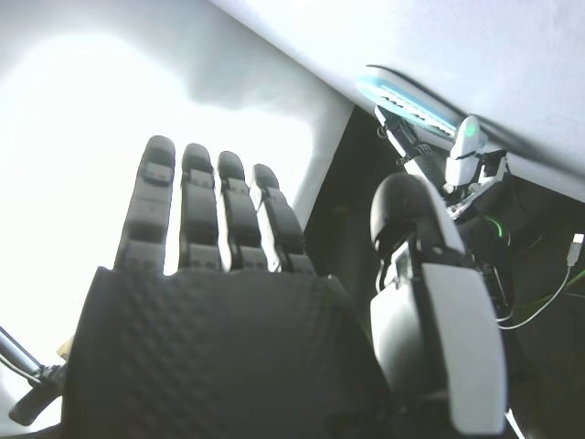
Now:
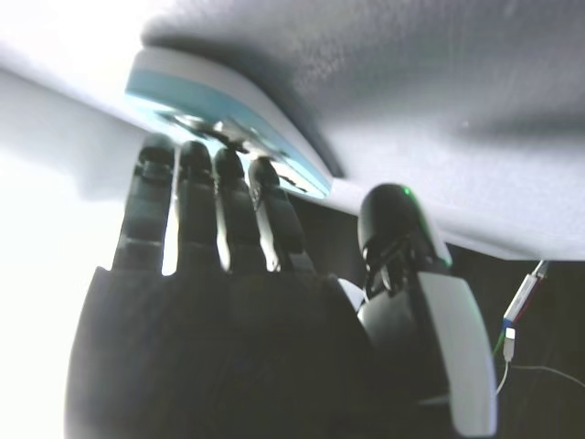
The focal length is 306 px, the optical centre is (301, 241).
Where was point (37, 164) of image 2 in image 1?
[165, 65]
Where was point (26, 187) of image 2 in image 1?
[155, 87]
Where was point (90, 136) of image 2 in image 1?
[209, 41]
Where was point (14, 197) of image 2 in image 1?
[146, 94]
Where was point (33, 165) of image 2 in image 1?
[162, 66]
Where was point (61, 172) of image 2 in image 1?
[183, 75]
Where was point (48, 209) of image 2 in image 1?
[171, 110]
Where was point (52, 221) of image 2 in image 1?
[173, 121]
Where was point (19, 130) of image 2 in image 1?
[153, 30]
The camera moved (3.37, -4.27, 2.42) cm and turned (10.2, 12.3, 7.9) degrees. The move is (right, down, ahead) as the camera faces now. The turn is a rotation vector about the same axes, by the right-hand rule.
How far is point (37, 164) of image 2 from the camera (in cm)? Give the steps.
Same point in image 1: (165, 65)
Lens distortion: too large to triangulate
Estimated depth ≈ 40.5 cm
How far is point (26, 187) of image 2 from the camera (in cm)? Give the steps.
Same point in image 1: (155, 87)
Lens distortion: too large to triangulate
Estimated depth ≈ 39.9 cm
